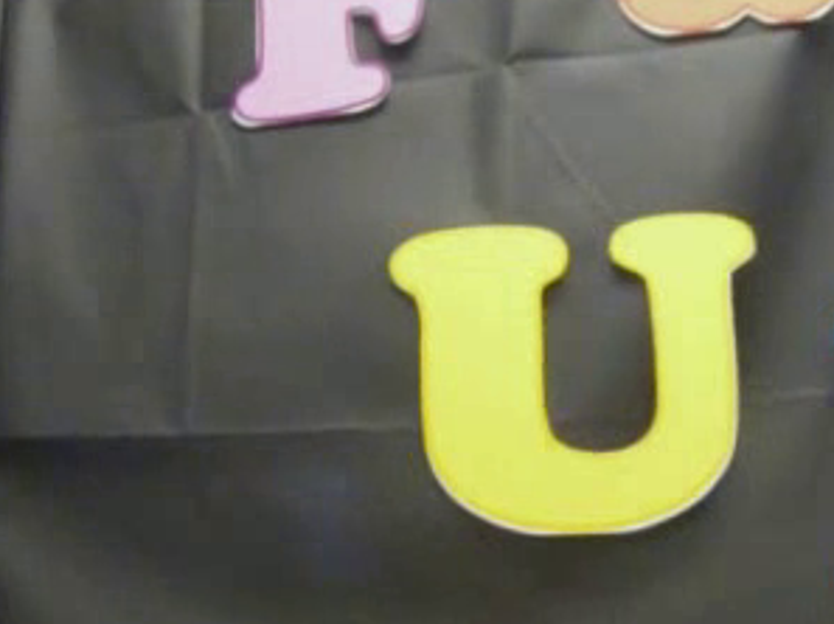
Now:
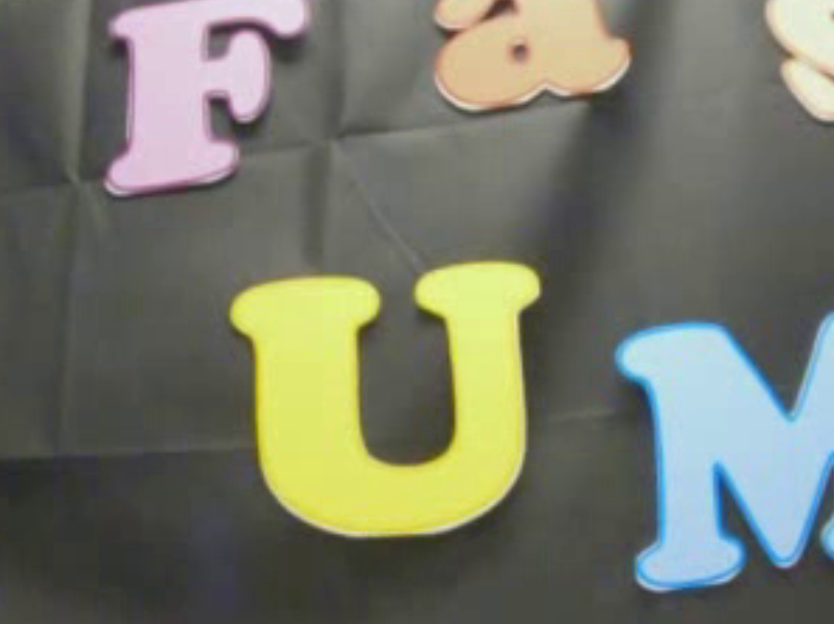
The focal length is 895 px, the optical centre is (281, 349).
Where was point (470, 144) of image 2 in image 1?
[663, 76]
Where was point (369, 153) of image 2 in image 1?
[546, 82]
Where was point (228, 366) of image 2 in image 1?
[387, 330]
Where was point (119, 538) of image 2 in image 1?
[256, 531]
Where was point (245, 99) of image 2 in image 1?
[396, 18]
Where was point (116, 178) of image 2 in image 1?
[245, 107]
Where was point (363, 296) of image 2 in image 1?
[548, 250]
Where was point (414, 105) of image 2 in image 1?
[595, 28]
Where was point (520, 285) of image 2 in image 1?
[733, 240]
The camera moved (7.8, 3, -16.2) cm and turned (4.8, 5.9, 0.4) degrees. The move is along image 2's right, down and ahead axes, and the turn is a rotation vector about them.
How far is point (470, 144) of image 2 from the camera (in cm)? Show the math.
In image 1: (663, 76)
Lens distortion: too large to triangulate
Estimated depth: about 107.7 cm
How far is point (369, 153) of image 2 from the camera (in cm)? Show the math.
In image 1: (546, 82)
Lens distortion: too large to triangulate
Estimated depth: about 111.4 cm
